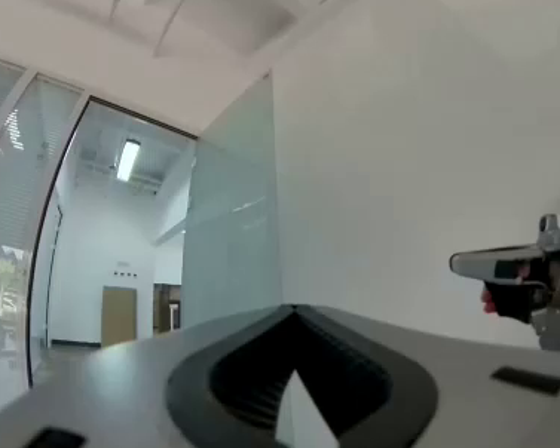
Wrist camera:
**Question:** Looking at this photo, what's the depth of the spot at pixel 287,33? Use feet.
**Answer:** Around 6.0 feet.

**Question:** The spot at pixel 470,266 vs the spot at pixel 230,73: is the first one farther from the camera?
**Answer:** no

**Question:** What is the distance between the camera and the spot at pixel 147,63? Use feet.
**Answer:** Looks like 4.8 feet.

**Question:** Which one is more distant from the lens: the spot at pixel 192,321 or the spot at pixel 228,17?
**Answer:** The spot at pixel 228,17 is more distant.

**Question:** Camera distance of the spot at pixel 125,132? Use feet.
**Answer:** It's 10.2 feet away.

**Question:** Judging from the image, how far is the spot at pixel 470,266 from the spot at pixel 230,73? Use feet.
**Answer:** Best guess: 8.8 feet.

